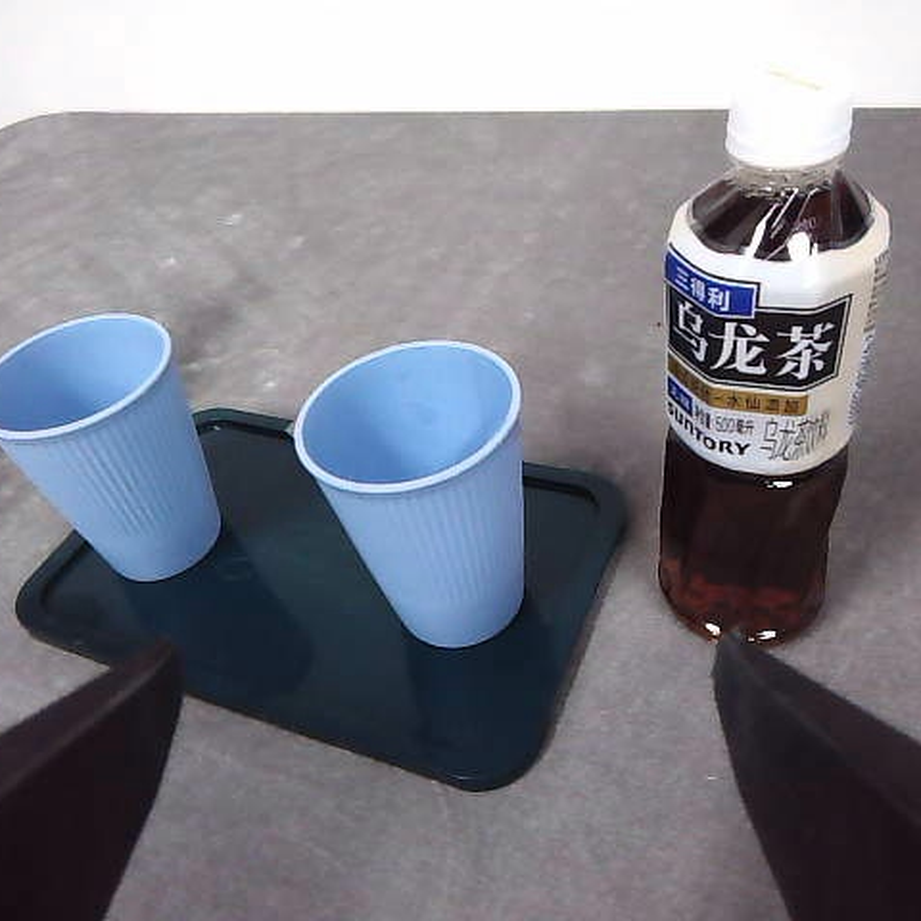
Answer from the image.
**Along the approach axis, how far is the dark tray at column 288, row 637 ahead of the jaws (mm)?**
roughly 217 mm

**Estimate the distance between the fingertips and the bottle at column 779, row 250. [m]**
roughly 0.151 m

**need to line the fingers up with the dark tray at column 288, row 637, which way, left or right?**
left

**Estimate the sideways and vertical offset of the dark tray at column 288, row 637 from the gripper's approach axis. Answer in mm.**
left: 69 mm, then down: 136 mm

